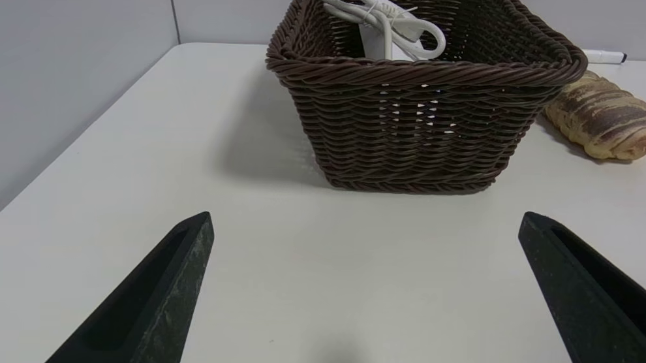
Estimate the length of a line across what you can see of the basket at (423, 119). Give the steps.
Physical span: about 16.5 cm
Edges: (290, 95), (558, 95)
Apparent span = 558 - 290 = 268 px
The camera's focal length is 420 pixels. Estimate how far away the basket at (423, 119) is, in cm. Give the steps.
Depth = focal length * physical span / apparent span = 420 * 16.5 / 268 = 25.9 cm
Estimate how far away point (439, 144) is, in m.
0.290
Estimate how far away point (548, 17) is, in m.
0.586
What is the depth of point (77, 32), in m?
0.396
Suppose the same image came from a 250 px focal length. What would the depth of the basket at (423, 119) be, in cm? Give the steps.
Depth = focal length * physical span / apparent span = 250 * 16.5 / 268 = 15.4 cm
